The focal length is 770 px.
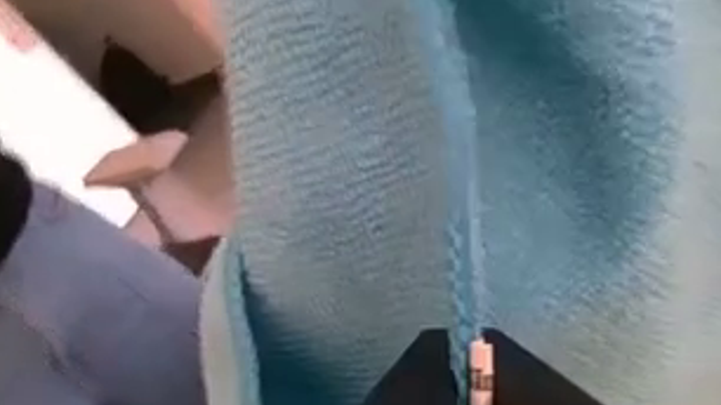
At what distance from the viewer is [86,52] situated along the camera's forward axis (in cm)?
403.6

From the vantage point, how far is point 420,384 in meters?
0.085

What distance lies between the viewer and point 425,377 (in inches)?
3.40

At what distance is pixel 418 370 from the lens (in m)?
0.089
